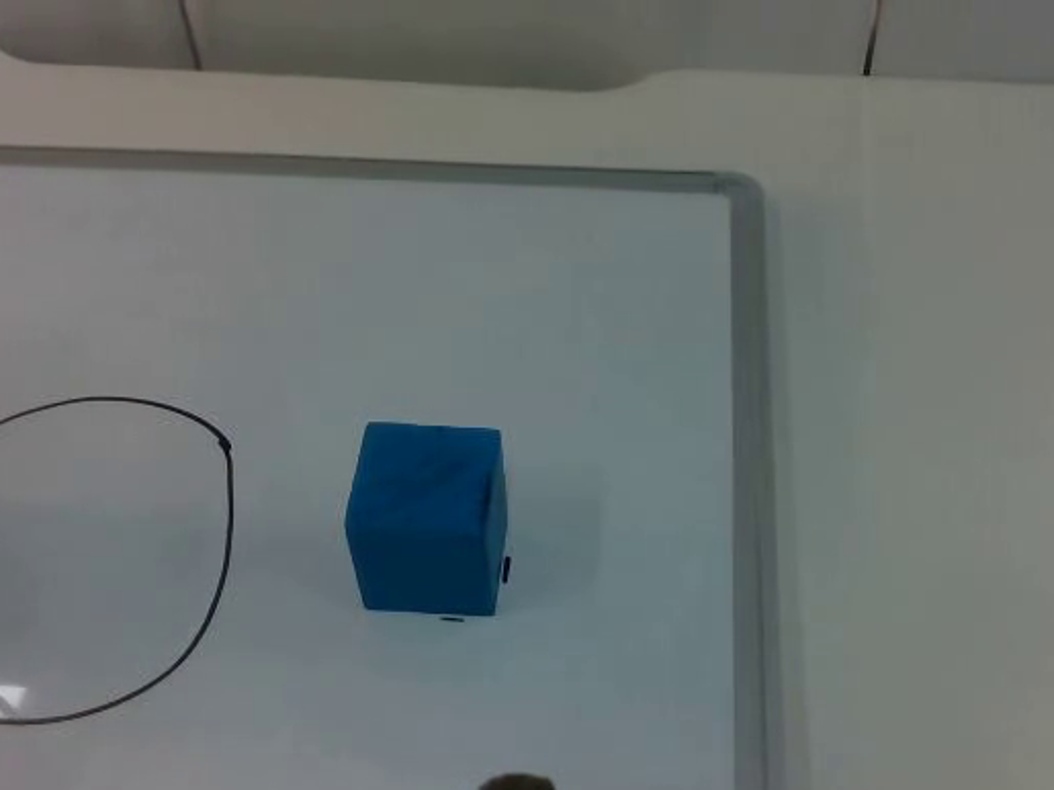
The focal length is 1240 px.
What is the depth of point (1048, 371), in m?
0.553
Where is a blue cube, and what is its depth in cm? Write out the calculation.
Position in the image: (428, 516)
Edge pixels: (423, 613), (432, 427)
Span in the image = √((432 − 423)² + (613 − 427)²) = 186 px
Actual span ≈ 6.9 cm
Depth = focal length × actual span ÷ span in the image = 1240 × 6.9 ÷ 186 = 46.0 cm
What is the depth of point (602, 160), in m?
0.653
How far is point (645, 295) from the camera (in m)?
0.580
